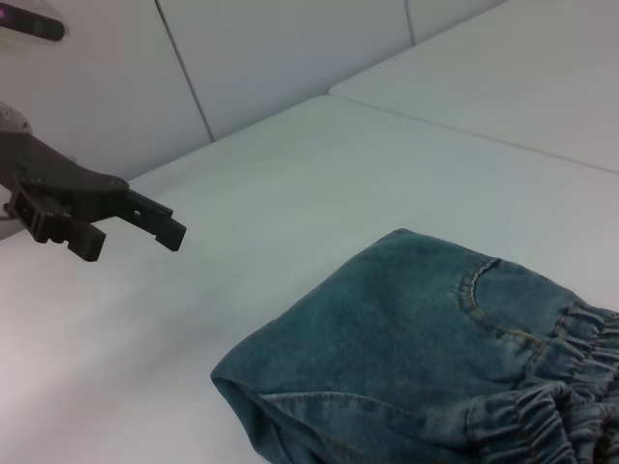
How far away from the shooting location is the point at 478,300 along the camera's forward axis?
0.40 m

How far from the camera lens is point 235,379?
15.53 inches

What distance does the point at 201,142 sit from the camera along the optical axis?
2.881 ft

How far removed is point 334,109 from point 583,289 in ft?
1.73

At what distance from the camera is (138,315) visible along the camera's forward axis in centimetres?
53.0

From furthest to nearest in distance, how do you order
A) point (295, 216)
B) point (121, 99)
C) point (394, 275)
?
1. point (121, 99)
2. point (295, 216)
3. point (394, 275)

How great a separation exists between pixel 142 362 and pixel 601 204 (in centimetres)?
38.5

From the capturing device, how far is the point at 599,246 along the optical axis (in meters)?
0.43

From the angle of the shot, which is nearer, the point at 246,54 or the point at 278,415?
the point at 278,415

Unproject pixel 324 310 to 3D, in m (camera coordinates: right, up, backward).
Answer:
(0.006, -0.057, -0.431)

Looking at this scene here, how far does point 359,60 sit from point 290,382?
68.2cm

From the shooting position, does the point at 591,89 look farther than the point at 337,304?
Yes

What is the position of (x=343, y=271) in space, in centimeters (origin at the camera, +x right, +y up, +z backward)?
(2.2, -3.0, -46.5)

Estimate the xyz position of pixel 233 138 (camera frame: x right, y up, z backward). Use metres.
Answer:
(-0.122, 0.141, -0.871)

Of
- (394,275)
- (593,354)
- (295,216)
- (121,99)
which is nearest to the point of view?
(593,354)

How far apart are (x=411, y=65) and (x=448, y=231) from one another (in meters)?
0.49

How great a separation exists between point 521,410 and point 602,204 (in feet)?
0.73

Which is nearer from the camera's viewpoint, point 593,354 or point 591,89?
point 593,354

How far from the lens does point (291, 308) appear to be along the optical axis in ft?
1.45

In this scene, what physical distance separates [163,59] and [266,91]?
0.16m

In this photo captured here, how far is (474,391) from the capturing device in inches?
13.49

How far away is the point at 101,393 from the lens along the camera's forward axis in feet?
1.48

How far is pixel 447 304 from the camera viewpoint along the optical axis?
1.335 ft
